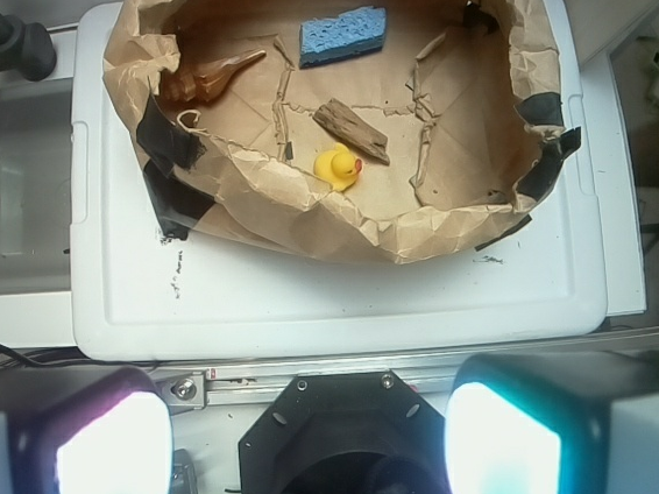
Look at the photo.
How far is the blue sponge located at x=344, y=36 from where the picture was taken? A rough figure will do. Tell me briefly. Roughly 289mm from the viewpoint.
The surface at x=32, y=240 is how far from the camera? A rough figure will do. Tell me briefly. Maybe 291mm.
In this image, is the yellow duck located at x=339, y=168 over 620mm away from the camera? no
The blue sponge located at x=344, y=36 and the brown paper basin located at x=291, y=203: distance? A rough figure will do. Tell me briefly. Around 176mm.
